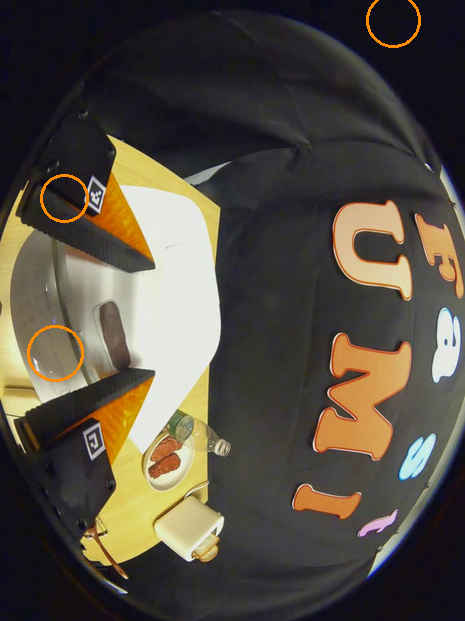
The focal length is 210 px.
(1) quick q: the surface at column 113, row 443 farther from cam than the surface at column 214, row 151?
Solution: no
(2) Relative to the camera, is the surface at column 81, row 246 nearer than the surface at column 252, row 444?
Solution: yes
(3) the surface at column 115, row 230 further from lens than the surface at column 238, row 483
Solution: no
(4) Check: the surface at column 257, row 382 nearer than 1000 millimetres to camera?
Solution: yes
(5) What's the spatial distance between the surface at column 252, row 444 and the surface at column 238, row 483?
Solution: around 225 millimetres
